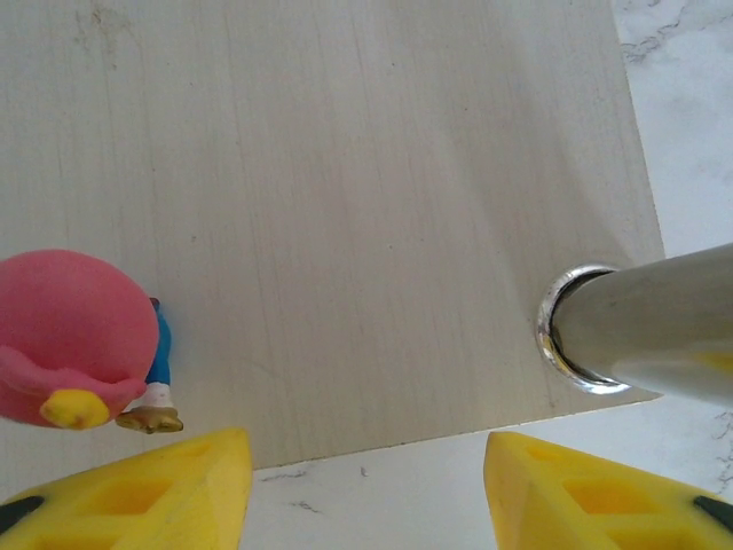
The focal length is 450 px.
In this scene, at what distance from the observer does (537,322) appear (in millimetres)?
108

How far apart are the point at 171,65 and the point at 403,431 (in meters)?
0.103

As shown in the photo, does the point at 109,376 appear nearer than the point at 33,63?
Yes

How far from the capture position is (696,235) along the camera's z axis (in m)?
0.183

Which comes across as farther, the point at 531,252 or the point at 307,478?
the point at 307,478

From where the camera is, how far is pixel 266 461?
10.1 centimetres

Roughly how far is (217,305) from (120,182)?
0.037 metres

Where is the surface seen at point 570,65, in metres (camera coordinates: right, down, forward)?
(0.053, -0.055, 0.115)

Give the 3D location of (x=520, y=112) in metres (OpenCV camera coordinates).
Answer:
(0.039, -0.042, 0.113)

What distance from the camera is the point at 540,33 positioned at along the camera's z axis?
11.5 cm

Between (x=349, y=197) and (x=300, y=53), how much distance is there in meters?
0.038

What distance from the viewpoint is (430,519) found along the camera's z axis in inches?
6.48

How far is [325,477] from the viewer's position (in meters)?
0.164

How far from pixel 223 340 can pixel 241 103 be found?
0.057 metres

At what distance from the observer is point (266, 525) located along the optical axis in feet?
0.527

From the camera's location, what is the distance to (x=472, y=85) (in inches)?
4.44

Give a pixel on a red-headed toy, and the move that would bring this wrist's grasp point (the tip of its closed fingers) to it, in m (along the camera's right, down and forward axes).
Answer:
[73, 344], offset (-0.043, -0.027, -0.029)
